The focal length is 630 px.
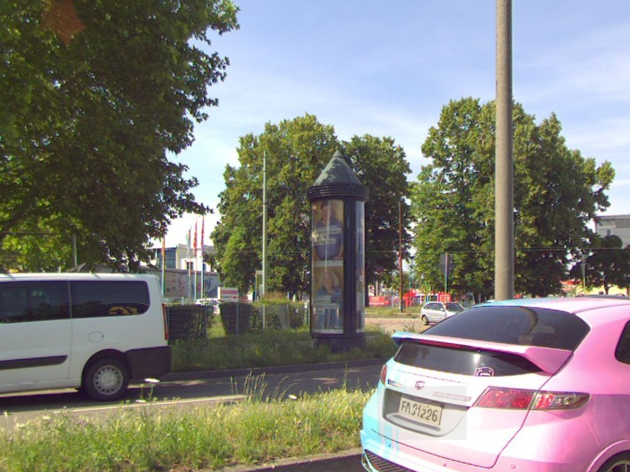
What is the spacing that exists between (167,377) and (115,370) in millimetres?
838

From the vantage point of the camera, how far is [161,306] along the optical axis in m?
10.1

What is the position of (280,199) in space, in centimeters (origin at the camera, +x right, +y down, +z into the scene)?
(-398, -391, 7181)

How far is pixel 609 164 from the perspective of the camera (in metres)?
69.8

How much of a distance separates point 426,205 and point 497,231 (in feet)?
205

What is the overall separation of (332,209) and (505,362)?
1310cm

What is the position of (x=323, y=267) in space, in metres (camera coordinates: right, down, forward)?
(0.21, 0.82, 16.66)

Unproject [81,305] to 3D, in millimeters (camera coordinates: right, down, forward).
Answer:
(-3509, 1007, 9395)

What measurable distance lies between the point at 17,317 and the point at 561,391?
797 centimetres

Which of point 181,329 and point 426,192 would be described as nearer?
point 181,329

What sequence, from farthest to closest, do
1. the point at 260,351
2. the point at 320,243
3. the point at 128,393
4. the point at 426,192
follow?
the point at 426,192 → the point at 320,243 → the point at 260,351 → the point at 128,393

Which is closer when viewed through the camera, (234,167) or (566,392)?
(566,392)

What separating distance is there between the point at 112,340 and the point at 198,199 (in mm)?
10790

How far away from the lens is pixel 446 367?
379 cm

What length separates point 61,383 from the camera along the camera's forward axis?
9176mm

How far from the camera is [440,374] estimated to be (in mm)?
3674

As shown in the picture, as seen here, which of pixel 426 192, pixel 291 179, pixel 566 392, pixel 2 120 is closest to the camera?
pixel 566 392

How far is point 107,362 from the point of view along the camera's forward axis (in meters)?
9.47

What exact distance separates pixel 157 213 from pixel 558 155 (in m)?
56.3

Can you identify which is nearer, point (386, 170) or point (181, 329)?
point (181, 329)

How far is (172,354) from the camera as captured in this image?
1026 centimetres

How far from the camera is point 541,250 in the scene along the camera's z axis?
234 ft

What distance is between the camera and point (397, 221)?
78.1 metres
